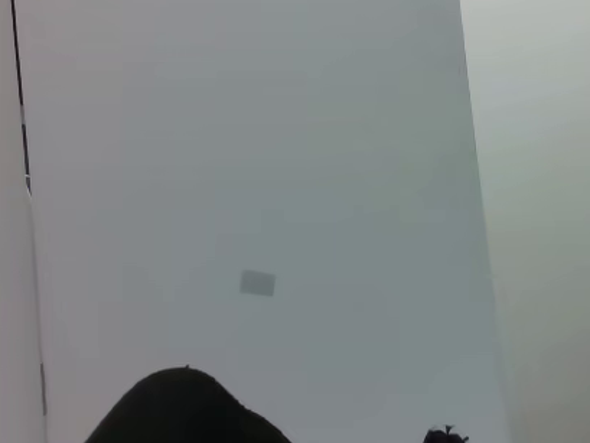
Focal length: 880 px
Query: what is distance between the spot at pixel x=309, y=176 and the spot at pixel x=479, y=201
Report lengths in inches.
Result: 6
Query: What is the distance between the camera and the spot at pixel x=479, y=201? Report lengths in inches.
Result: 30
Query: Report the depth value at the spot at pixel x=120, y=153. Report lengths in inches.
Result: 32
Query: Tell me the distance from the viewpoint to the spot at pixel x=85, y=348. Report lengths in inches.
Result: 31
